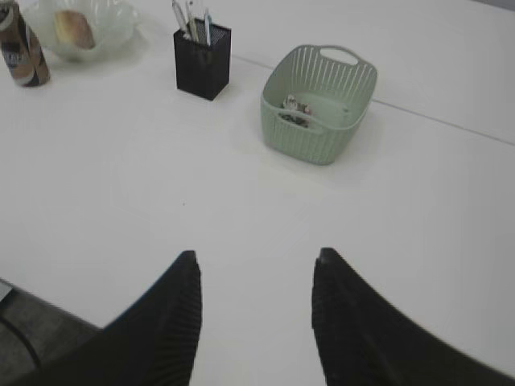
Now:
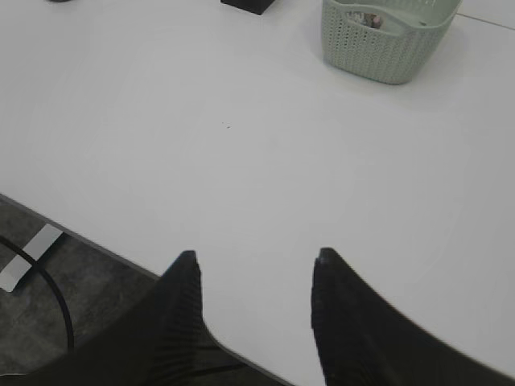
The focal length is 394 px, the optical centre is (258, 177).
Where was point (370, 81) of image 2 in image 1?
[302, 162]
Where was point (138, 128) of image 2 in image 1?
[106, 207]
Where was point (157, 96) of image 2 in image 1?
[122, 177]
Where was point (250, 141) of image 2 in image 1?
[202, 217]
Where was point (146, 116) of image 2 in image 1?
[113, 196]
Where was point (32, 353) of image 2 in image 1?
out of view
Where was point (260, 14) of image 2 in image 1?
[211, 100]
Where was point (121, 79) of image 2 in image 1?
[91, 161]
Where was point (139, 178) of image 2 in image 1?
[107, 254]
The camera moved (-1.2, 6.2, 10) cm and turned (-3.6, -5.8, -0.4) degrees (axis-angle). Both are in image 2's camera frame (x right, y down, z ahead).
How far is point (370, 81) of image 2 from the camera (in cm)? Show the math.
Match in image 1: (302, 162)
Lens distortion: small
Without the rotation = (302, 162) rotated by (3.6, 5.8, 0.4) degrees = (343, 137)
Disparity in y = 137 − 81 = 56 px
Pixels from centre = 137 − 177 = -40 px
Depth = (focal length × move down − pixels from centre × move ahead) ÷ disparity = (394 × 6.2 − (-40) × 10) ÷ 56 = (2442.8 − (-400)) ÷ 56 = 2842.8 ÷ 56 = 50.8 cm
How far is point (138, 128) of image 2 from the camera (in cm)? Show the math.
Match in image 1: (106, 207)
Lens distortion: small
Without the rotation = (106, 207) rotated by (3.6, 5.8, 0.4) degrees = (150, 181)
Disparity in y = 181 − 128 = 53 px
Pixels from centre = 181 − 177 = 4 px
Depth = (focal length × move down − pixels from centre × move ahead) ÷ disparity = (394 × 6.2 − 4 × 10) ÷ 53 = (2442.8 − 40) ÷ 53 = 2402.8 ÷ 53 = 45.3 cm
